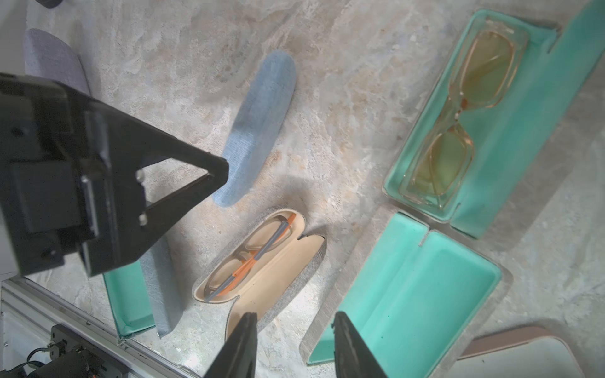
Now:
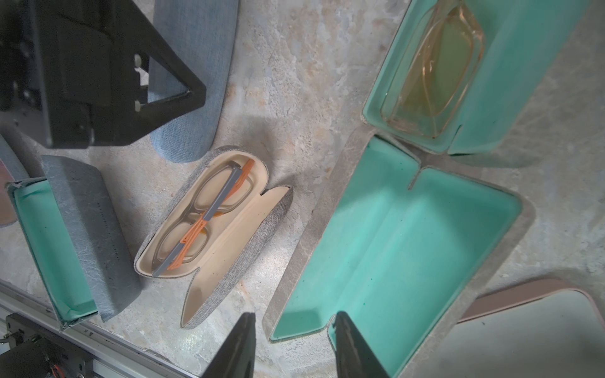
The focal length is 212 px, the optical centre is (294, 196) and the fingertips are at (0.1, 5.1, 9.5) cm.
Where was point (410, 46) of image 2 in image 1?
[421, 142]
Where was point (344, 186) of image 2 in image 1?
[372, 247]
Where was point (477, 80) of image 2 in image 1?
[470, 173]
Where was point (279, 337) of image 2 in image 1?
[313, 362]
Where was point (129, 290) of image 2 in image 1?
[177, 311]
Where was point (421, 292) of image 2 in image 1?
[430, 331]
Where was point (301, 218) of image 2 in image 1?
[330, 260]
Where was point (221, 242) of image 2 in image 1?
[261, 275]
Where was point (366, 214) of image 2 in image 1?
[384, 264]
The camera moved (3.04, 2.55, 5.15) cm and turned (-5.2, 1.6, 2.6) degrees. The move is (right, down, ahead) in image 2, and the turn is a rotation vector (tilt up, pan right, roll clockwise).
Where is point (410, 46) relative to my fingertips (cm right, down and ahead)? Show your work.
In image 1: (421, 142)
Lens distortion: small
Corrected for the turn = (421, 142) rotated by (5.2, -1.6, -2.6) degrees = (414, 116)
Shift in y = 116 - 46 = 70 px
Pixels from centre = 116 - 196 = -80 px
Depth = (focal length * move down - pixels from centre * move ahead) / shift = (212 * 2.55 - (-80) * 5.15) / 70 = (540.6 - (-412)) / 70 = 952.6 / 70 = 13.6 cm
Right of the camera ≈ 7.5 cm
Down from the camera ≈ -9.0 cm
From the fingertips = (right, down, depth) - fingertips = (7.5, -9.0, 13.6) - (0.1, 5.1, 9.5) = (7.4, -14.1, 4.1) cm
If I closed now, would that point be between the fingertips? no
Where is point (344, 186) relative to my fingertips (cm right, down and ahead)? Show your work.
In image 1: (372, 247)
Lens distortion: small, but non-square pixels can throw off triangulation
Depth by eye ≈ 12.7 cm
Right of the camera = (x - centre x) * depth / focal length = (344 - 294) * 12.7 / 212 = 3.0 cm
Down from the camera = (y - centre y) * depth / focal length = (186 - 196) * 12.7 / 212 = -0.6 cm
From the fingertips = (right, down, depth) - fingertips = (3.0, -0.6, 12.7) - (0.1, 5.1, 9.5) = (2.9, -5.7, 3.2) cm
If I closed now, would that point be between the fingertips? no
